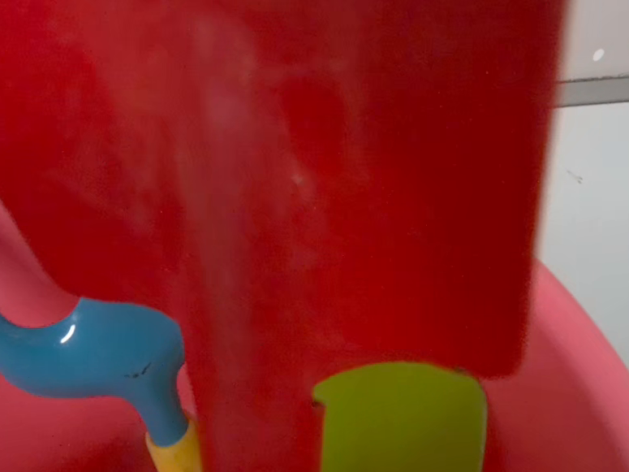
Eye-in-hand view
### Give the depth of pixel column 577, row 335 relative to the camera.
The camera is 11.9cm from pixel column 577, row 335.

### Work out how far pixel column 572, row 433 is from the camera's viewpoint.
I'd say 12.0cm.

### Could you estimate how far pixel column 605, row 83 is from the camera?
44.0cm from the camera.

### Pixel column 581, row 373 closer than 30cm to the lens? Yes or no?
yes

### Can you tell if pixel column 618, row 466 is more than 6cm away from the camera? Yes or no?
yes

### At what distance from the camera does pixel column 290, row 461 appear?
Pixel column 290, row 461 sits about 7.8cm away.

